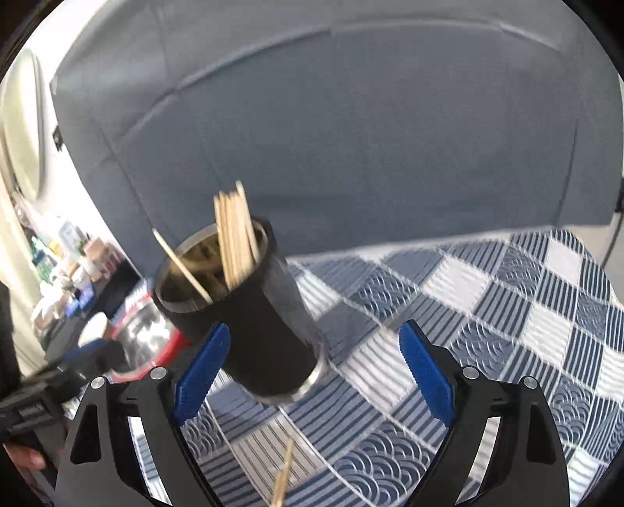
Operator: Compare the depth of the spot at pixel column 226, row 243 and the spot at pixel column 406, row 159. Which is farther?
Robot: spot at pixel column 406, row 159
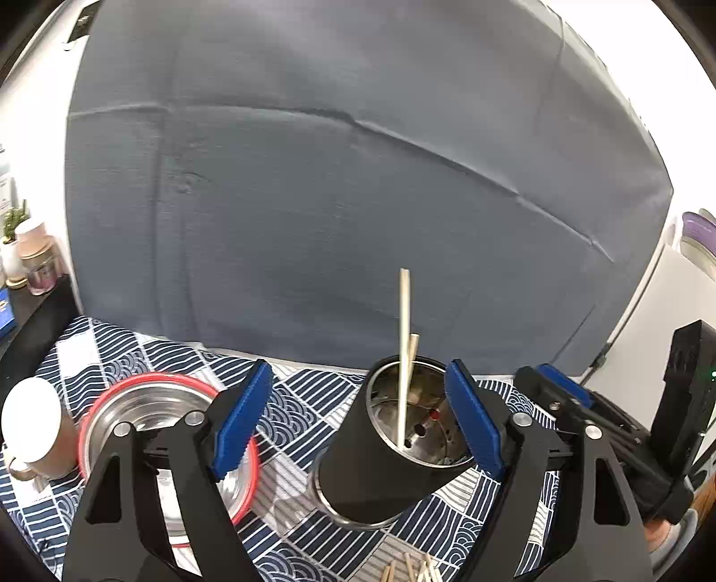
Operator: Compare the depth of the spot at pixel column 458, row 240 and the spot at pixel column 232, row 484. Which is farther?
Robot: spot at pixel column 458, row 240
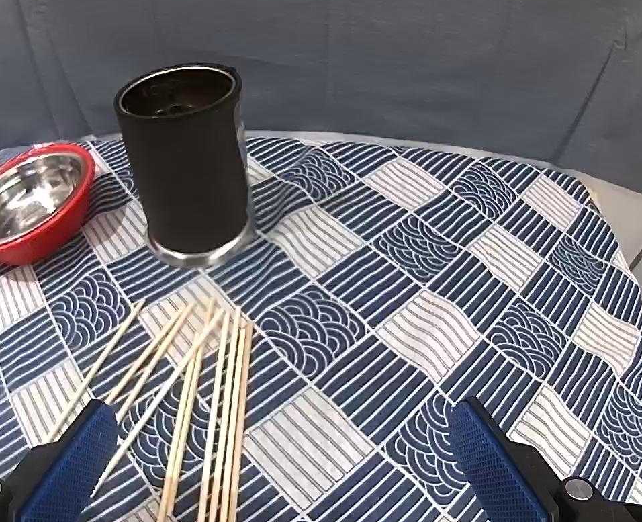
Operator: Compare the depth of the spot at pixel column 84, row 117 and the spot at pixel column 13, row 489. Which is farther?
Robot: spot at pixel column 84, row 117
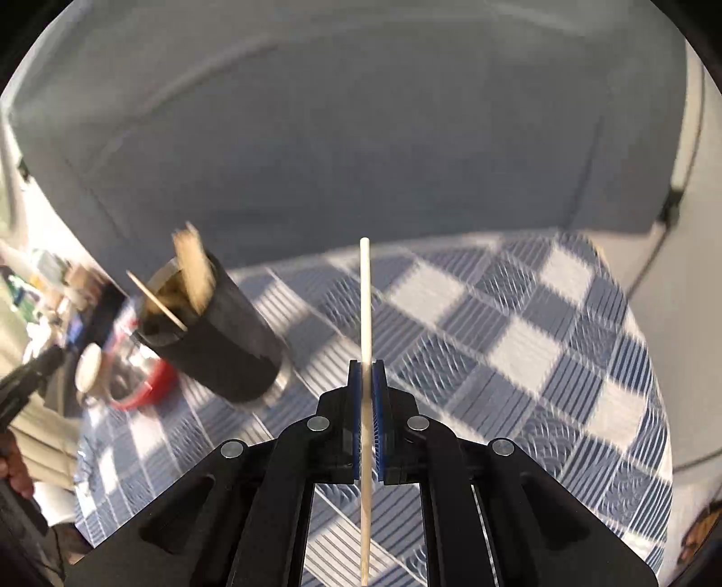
Operator: Compare the depth of the spot at pixel column 586, row 304 and the spot at pixel column 497, row 434. Which is farther?
Robot: spot at pixel column 586, row 304
